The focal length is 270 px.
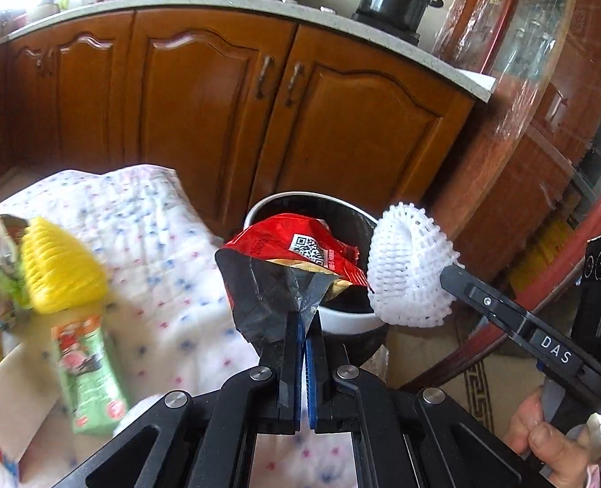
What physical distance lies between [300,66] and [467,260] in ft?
1.98

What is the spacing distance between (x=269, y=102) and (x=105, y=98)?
1.847ft

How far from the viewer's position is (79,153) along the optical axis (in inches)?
30.74

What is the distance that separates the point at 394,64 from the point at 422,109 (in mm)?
109

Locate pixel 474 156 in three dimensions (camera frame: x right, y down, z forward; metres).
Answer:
(0.401, -0.204, 0.531)

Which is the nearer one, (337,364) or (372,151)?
(337,364)

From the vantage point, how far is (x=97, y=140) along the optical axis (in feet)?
2.41

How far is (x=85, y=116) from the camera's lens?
26.56 inches

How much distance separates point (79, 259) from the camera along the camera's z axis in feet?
0.52

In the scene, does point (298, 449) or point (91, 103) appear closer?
point (298, 449)

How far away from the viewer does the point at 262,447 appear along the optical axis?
161 mm

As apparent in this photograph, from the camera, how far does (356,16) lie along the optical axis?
0.55 metres

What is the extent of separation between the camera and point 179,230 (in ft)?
0.97

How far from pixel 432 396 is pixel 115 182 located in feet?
1.32

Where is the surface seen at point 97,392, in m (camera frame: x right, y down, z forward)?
(-0.130, 0.095, 0.123)

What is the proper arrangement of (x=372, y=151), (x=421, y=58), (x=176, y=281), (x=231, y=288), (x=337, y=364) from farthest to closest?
1. (x=372, y=151)
2. (x=421, y=58)
3. (x=176, y=281)
4. (x=231, y=288)
5. (x=337, y=364)

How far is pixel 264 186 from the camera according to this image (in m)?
0.71

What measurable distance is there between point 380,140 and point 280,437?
56.2cm

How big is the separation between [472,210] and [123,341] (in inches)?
25.70

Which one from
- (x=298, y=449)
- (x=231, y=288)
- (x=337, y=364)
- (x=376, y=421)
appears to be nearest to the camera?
(x=376, y=421)

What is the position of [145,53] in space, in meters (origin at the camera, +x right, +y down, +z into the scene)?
(-0.420, -0.519, 0.537)

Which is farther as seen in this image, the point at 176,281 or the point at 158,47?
the point at 158,47

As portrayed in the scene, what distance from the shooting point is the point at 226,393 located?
0.214ft
